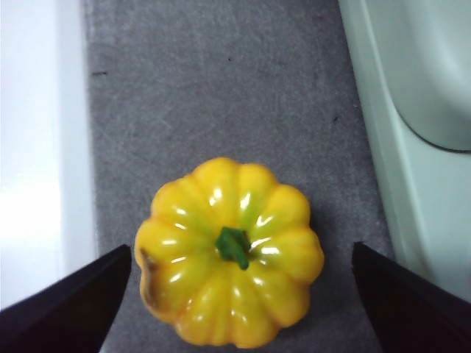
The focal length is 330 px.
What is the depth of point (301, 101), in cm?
19.9
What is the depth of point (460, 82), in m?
0.11
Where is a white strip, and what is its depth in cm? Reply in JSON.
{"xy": [37, 184], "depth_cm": 18.5}
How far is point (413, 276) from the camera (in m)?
0.10
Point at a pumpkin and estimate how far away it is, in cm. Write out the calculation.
Location: (229, 290)
Opposite edges: (141, 225), (312, 283)
Size in pixels = sqrt((312 - 141)^2 + (283 - 225)^2) = 181 px
Actual size: about 6.6 cm
Depth = focal length * actual size / size in pixels = 330 * 6.6 / 181 = 12.0 cm
